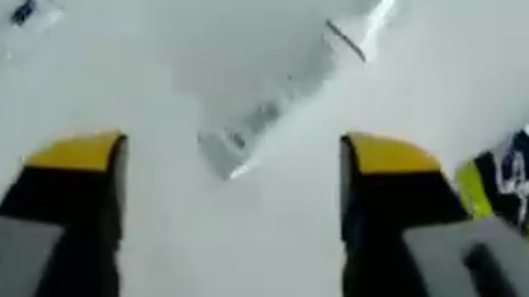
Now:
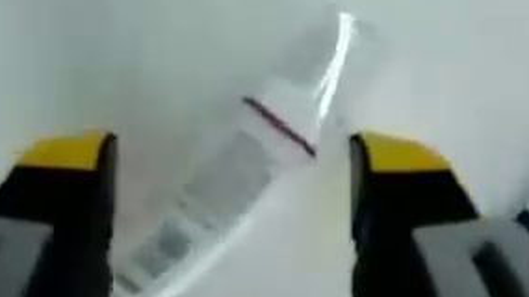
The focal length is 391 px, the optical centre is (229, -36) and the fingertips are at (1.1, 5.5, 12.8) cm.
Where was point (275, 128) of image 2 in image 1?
[343, 40]
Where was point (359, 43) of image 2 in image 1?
[400, 0]
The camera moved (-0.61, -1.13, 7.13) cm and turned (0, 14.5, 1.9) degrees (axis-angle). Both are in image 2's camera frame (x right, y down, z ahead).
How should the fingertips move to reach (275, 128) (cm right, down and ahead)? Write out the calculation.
In image 1: (343, 40)
Lens distortion: too large to triangulate
Depth by eye ≈ 10.0 cm
Right of the camera ≈ 1.3 cm
Down from the camera ≈ 4.5 cm
From the fingertips = (right, down, depth) - fingertips = (1.3, 4.5, 10.0) - (1.1, 5.5, 12.8) = (0.2, -1.0, -2.8) cm
Between the fingers? maybe
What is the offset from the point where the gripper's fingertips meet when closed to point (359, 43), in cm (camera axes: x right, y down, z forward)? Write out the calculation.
In image 1: (400, 0)
Lens distortion: too large to triangulate
Depth by eye ≈ 13.7 cm
Right of the camera ≈ 4.8 cm
Down from the camera ≈ 2.9 cm
From the fingertips = (right, down, depth) - fingertips = (4.8, 2.9, 13.7) - (1.1, 5.5, 12.8) = (3.7, -2.6, 0.9) cm
Between the fingers? no
